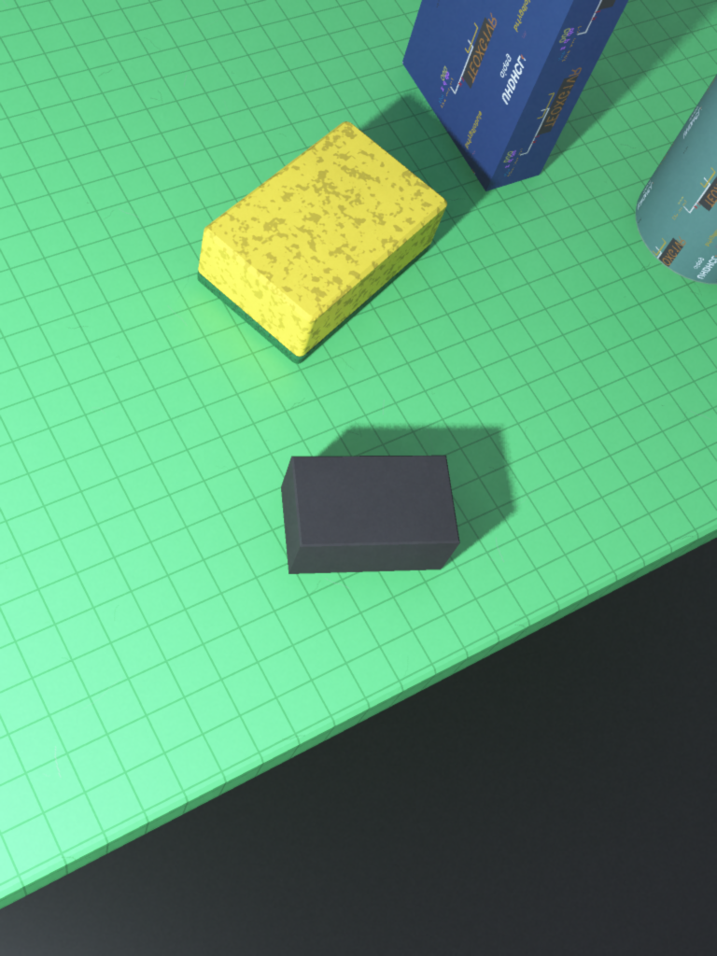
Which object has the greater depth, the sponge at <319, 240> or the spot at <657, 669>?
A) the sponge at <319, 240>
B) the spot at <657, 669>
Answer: B
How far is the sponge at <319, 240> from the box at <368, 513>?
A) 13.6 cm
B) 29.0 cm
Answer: A
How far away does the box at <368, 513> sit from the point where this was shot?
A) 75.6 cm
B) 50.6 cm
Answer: B
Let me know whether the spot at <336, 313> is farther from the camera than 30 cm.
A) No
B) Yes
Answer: B
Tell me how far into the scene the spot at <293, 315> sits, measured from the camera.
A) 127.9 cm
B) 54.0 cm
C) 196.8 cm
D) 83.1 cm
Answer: B
